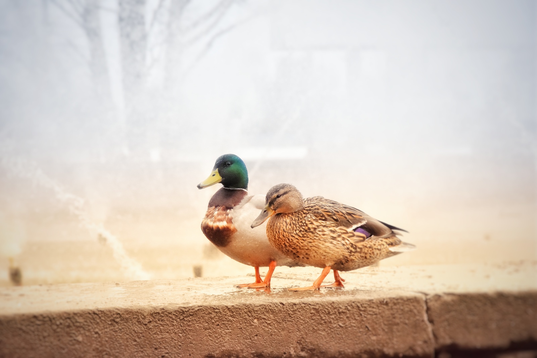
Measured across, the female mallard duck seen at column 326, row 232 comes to 0.21 m.
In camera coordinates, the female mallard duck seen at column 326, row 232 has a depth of 1.36 m.
